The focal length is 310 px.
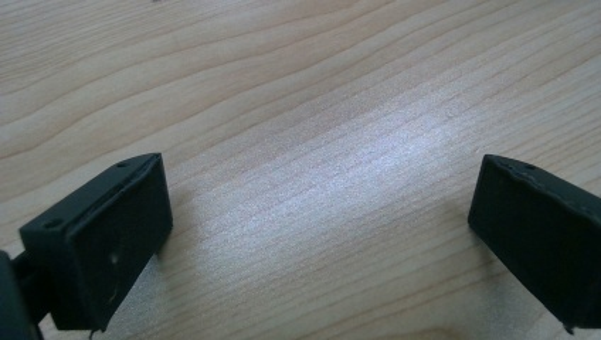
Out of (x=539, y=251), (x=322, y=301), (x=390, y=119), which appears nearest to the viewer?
(x=539, y=251)

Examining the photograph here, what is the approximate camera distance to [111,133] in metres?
0.111

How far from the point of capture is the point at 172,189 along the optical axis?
0.104 m

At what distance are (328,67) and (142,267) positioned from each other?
0.309 feet

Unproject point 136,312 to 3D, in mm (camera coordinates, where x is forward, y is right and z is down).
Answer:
(91, -49, 42)

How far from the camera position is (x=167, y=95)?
0.117m

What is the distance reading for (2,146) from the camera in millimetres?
109

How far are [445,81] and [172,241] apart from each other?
0.381 feet

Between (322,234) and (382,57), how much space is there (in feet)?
0.248

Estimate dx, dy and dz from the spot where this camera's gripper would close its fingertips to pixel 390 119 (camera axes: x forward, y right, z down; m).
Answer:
(0.003, 0.023, -0.021)

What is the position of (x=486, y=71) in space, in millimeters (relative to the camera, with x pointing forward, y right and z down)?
(123, 75, -40)

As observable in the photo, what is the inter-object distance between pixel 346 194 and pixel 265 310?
44 mm

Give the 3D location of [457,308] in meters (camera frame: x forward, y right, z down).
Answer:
(0.092, 0.047, 0.042)

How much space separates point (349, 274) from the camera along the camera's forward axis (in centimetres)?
9.5

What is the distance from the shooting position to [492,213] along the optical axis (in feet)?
0.261

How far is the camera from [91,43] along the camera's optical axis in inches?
4.95

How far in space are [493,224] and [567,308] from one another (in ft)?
0.076

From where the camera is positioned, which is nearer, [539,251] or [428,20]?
[539,251]

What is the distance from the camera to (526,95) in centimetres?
11.9

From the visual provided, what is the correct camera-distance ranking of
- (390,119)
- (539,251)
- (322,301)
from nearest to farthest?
(539,251)
(322,301)
(390,119)

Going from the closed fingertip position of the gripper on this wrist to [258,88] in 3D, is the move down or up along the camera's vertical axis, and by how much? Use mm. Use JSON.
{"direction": "up", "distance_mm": 33}

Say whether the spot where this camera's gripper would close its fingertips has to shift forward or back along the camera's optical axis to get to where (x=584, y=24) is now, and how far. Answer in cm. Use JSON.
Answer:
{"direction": "forward", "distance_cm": 2.0}

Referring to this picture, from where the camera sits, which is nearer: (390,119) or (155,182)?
(155,182)

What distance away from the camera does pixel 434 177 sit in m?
0.106

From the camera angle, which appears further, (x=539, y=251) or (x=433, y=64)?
(x=433, y=64)

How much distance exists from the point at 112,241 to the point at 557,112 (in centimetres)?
15.1

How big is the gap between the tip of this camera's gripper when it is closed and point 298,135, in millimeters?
18
